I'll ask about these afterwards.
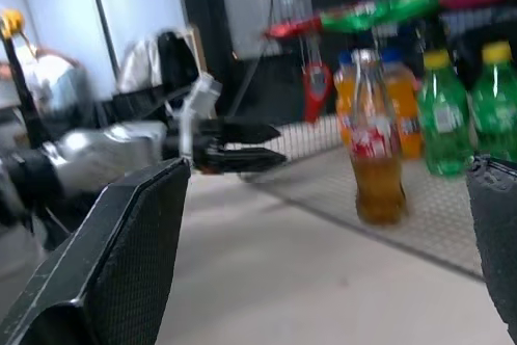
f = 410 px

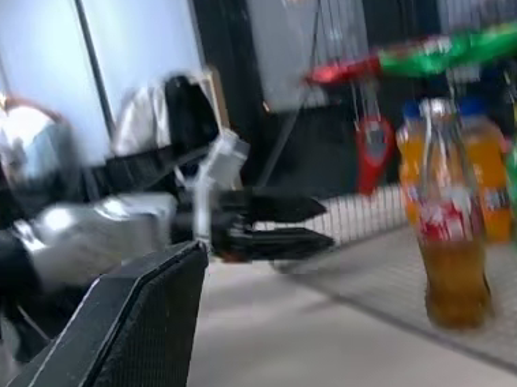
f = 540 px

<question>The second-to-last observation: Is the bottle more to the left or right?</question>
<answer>right</answer>
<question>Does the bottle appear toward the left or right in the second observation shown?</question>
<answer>right</answer>
